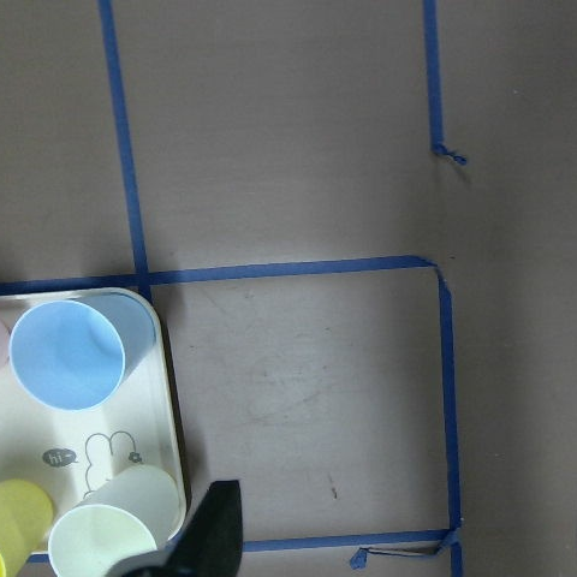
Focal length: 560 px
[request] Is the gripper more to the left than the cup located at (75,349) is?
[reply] No
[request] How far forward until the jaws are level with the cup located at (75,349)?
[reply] 10.5 inches
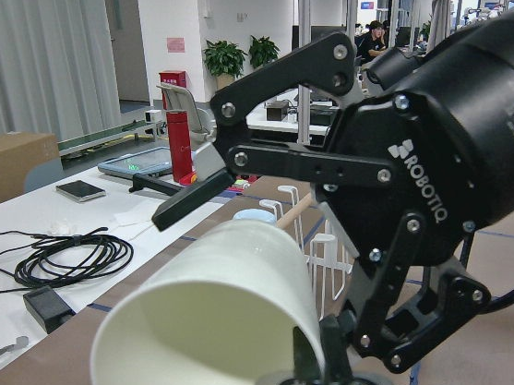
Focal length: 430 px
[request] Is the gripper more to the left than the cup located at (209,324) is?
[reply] No
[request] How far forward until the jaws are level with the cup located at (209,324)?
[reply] 1.2 inches
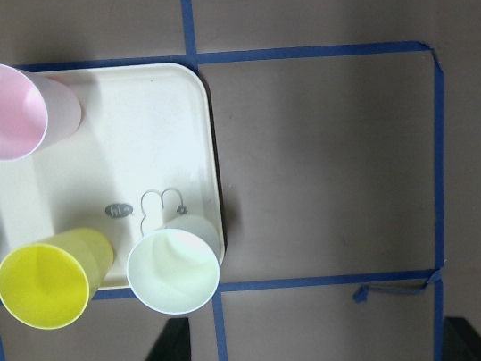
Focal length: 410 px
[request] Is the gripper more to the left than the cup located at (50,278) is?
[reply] No
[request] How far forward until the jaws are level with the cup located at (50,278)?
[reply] 8.7 inches
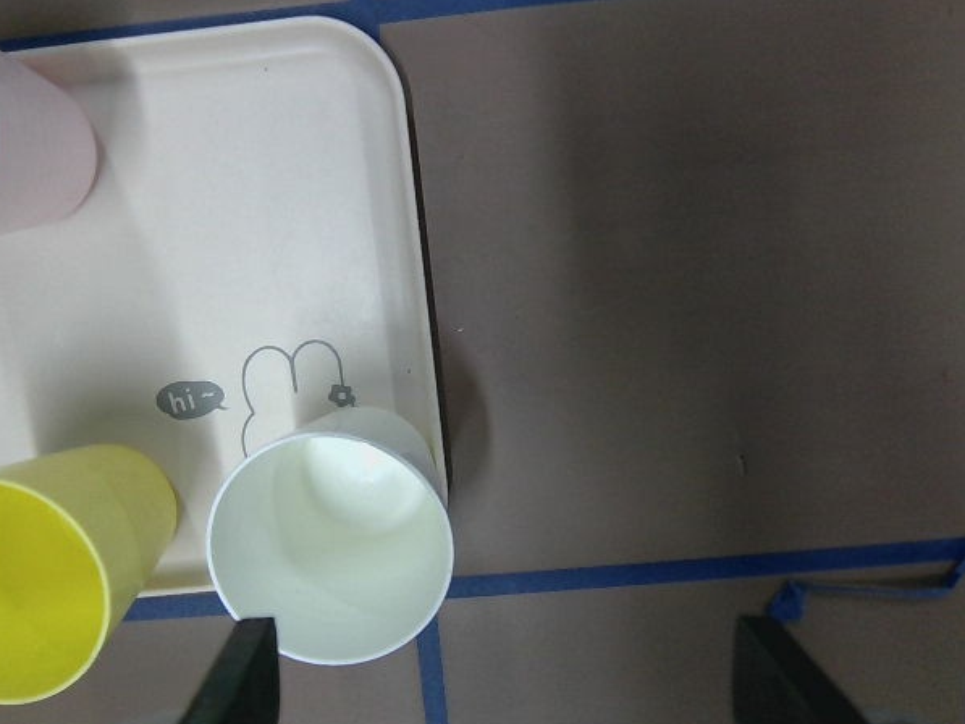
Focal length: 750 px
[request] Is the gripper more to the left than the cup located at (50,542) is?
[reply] No
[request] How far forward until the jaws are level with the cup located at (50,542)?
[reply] 4.9 inches
